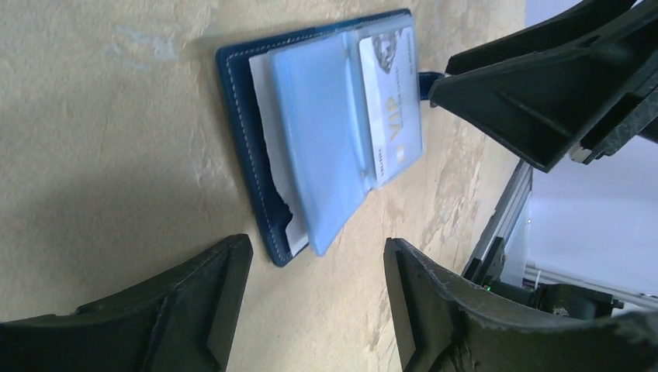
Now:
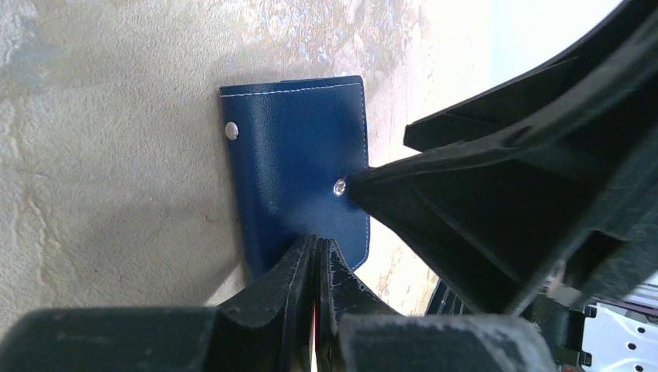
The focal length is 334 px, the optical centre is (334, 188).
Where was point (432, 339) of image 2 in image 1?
on the gripper
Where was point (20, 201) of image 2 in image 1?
[195, 126]
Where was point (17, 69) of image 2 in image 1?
[205, 40]
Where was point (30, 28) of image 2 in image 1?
[214, 15]
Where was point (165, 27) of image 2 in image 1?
[283, 19]
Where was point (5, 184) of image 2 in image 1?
[190, 113]
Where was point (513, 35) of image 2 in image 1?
hidden
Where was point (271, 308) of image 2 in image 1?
on the gripper
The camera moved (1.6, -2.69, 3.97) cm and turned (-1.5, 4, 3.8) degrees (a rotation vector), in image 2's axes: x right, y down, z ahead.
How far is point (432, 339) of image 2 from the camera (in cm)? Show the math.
Match in image 1: it moves with the camera, so can't triangulate
Estimated depth ≈ 3.1 cm
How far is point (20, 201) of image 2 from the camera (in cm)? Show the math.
Match in image 1: (195, 126)
Lens distortion: small
With the camera's turn undone = (195, 126) rotated by (1.5, -4, -3.8) degrees = (162, 125)
Parallax in x = 162 - 20 = 142 px
Pixels from centre = 162 - 334 = -172 px
Depth = (focal length × move right - pixels from centre × move ahead) / parallax = (334 × 1.6 - (-172) × 3.97) / 142 = (534.4 - (-682.84)) / 142 = 1217.24 / 142 = 8.6 cm
